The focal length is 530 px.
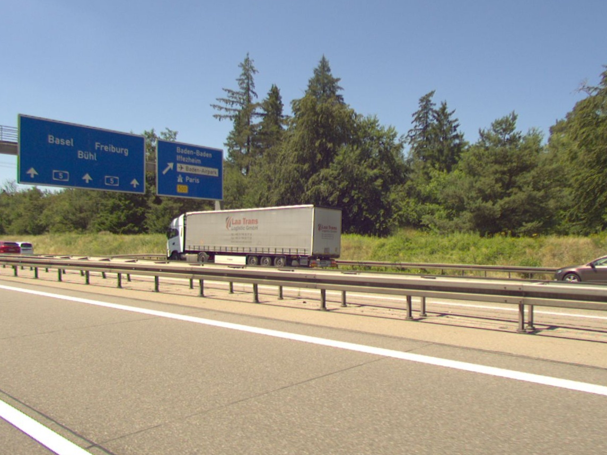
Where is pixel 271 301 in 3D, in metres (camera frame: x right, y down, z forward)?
(-0.75, 1.70, 12.52)

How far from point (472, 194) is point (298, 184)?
2602 centimetres

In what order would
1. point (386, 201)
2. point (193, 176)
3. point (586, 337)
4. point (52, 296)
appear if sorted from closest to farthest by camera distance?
point (586, 337), point (52, 296), point (193, 176), point (386, 201)

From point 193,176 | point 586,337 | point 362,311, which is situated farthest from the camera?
point 193,176

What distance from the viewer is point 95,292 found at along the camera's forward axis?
578 inches

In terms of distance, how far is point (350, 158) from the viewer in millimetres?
55215

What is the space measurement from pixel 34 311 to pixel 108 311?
1.52m

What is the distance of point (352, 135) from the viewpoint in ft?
198

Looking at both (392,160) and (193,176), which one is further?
(392,160)

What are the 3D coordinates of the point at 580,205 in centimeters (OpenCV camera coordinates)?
(2124, -160, 4043)

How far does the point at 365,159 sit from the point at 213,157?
67.1 feet

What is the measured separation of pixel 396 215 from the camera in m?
55.6

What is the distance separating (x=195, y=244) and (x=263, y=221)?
7.68 metres

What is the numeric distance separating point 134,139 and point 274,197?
22352 mm

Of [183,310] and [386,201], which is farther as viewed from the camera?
[386,201]

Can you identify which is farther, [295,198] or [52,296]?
[295,198]

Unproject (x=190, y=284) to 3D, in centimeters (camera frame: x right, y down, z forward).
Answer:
(-331, 163, 1544)

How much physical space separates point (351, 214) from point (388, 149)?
3194cm

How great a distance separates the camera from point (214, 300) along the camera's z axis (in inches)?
494

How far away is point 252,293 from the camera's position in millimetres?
14351

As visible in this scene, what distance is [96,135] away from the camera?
39.2m

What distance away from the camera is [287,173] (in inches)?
2271

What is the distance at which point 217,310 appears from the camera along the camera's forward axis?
10.7m
